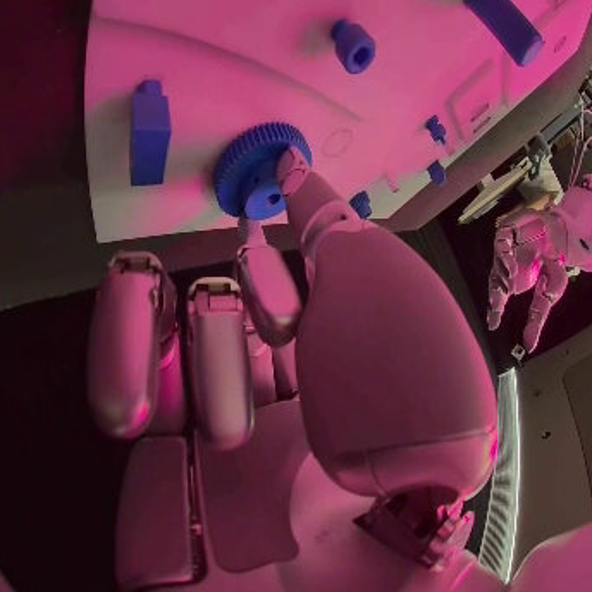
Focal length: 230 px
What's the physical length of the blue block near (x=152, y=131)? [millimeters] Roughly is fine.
I'd say 31 millimeters.
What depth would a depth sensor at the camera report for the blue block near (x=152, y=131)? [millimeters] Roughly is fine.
55 millimeters, roughly.
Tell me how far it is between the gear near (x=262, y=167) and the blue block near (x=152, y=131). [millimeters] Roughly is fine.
Around 64 millimeters, point to point.
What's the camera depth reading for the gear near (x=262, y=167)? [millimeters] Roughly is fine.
About 115 millimeters.
